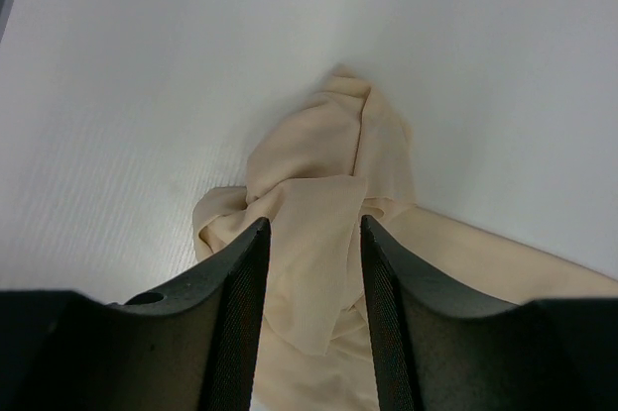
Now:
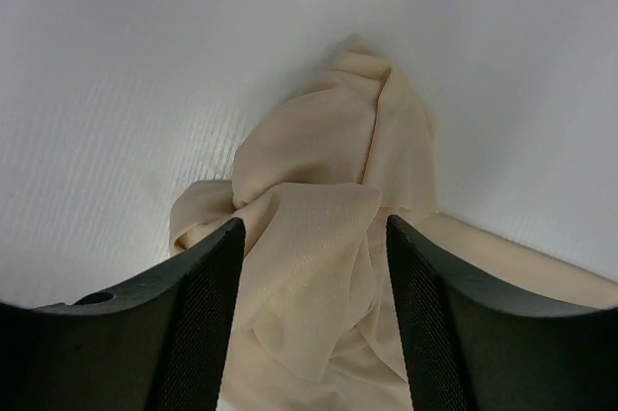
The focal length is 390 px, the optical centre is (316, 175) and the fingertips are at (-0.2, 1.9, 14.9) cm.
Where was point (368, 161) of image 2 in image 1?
[357, 160]
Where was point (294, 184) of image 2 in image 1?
[297, 179]
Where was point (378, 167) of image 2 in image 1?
[365, 166]
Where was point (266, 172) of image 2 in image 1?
[273, 172]
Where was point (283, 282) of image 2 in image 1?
[289, 264]
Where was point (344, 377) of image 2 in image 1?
[346, 358]
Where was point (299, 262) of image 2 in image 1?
[302, 244]
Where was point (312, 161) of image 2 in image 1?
[311, 161]
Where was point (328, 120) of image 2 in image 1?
[322, 129]
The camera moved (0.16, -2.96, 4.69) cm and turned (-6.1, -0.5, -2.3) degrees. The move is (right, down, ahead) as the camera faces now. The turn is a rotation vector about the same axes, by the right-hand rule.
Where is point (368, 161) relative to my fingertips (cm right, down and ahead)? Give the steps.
In image 1: (357, 160)
Lens distortion: small
Without the rotation = (357, 160) rotated by (6.1, 0.5, 2.3) degrees = (362, 120)
Disparity in y = 120 - 161 = -41 px
Pixels from centre = 120 - 175 = -55 px
Depth = (focal length * move down - pixels from centre * move ahead) / disparity = (390 * (-2.96) - (-55) * 4.69) / (-41) = (-1154.4 - (-257.95)) / (-41) = -896.45 / (-41) = 21.9 cm
Right of the camera = (x - centre x) * depth / focal length = (368 - 316) * 21.9 / 390 = 2.9 cm
Down from the camera = (y - centre y) * depth / focal length = (161 - 175) * 21.9 / 390 = -0.8 cm
Offset = (right, down, depth) - fingertips = (2.9, -0.8, 21.9) - (-0.2, 1.9, 14.9) = (3.1, -2.7, 7.0) cm
If I closed now, would that point be between the fingertips? no
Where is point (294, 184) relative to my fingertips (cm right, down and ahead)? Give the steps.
In image 1: (297, 179)
Lens distortion: small
Without the rotation = (297, 179) rotated by (6.1, 0.5, 2.3) degrees = (301, 137)
Disparity in y = 137 - 184 = -47 px
Pixels from centre = 137 - 175 = -38 px
Depth = (focal length * move down - pixels from centre * move ahead) / disparity = (390 * (-2.96) - (-38) * 4.69) / (-47) = (-1154.4 - (-178.22)) / (-47) = -976.18 / (-47) = 20.8 cm
Right of the camera = (x - centre x) * depth / focal length = (294 - 316) * 20.8 / 390 = -1.2 cm
Down from the camera = (y - centre y) * depth / focal length = (184 - 175) * 20.8 / 390 = 0.5 cm
Offset = (right, down, depth) - fingertips = (-1.2, 0.5, 20.8) - (-0.2, 1.9, 14.9) = (-1.0, -1.4, 5.9) cm
If I closed now, would that point be between the fingertips? no
